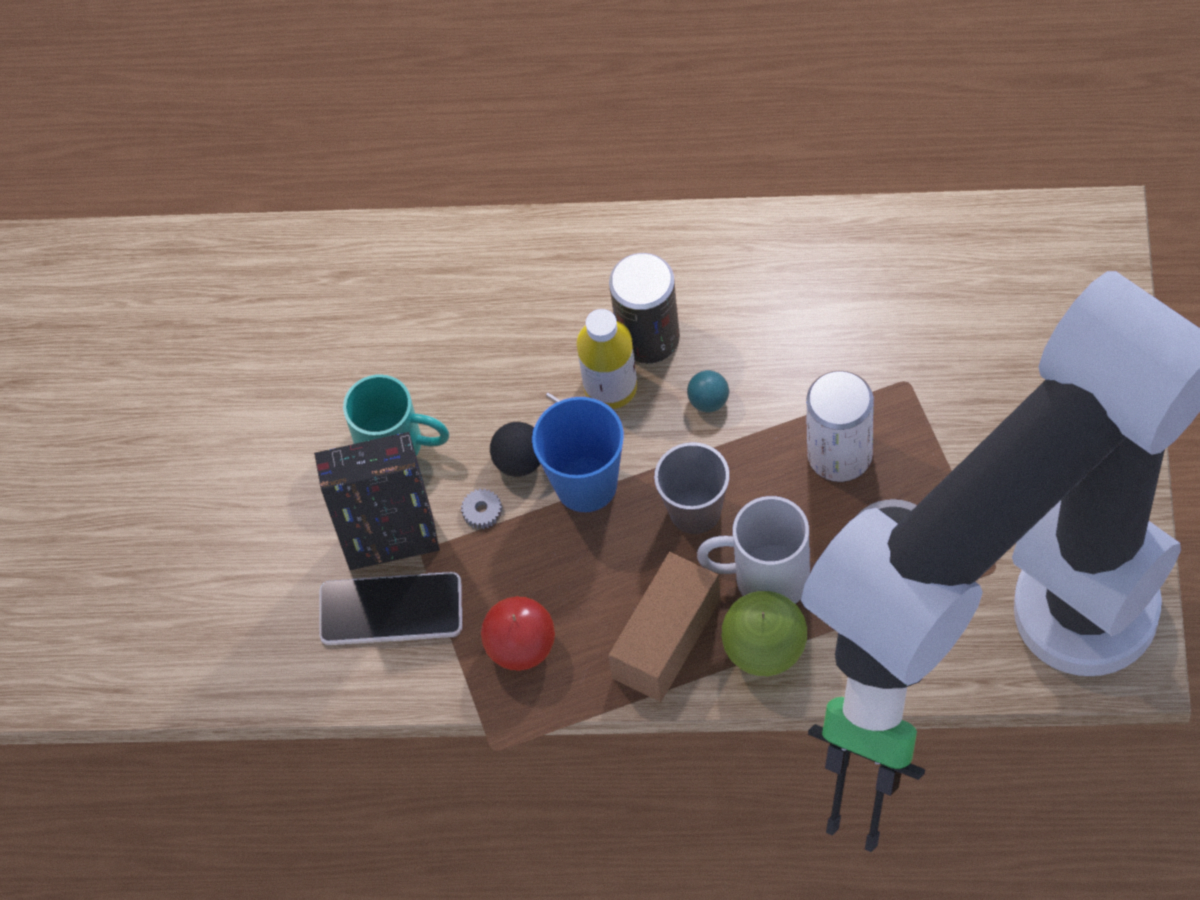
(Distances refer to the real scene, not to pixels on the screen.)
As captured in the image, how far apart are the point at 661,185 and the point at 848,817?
94.0 centimetres

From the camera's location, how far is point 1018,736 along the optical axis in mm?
3581

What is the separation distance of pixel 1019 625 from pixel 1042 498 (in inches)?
16.53

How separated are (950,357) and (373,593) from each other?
2.108 feet

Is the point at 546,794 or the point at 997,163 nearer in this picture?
the point at 546,794

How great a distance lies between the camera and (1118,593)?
8.892ft

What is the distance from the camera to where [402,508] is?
2877 millimetres

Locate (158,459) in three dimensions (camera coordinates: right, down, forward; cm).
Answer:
(-45.9, 1.0, 304.8)

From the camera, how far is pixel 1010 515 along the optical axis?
2480 mm

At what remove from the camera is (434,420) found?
2965 millimetres

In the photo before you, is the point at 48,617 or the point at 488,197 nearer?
the point at 48,617

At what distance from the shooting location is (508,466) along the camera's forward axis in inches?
116.89

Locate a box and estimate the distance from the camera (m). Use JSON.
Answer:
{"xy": [377, 500], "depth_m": 2.851}

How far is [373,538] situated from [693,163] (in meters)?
1.23

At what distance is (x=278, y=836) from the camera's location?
141.45 inches

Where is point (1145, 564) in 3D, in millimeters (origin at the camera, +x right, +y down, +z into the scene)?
(503, 106, 2707)

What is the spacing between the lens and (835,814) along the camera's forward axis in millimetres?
2686

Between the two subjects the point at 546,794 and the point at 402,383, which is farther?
the point at 546,794
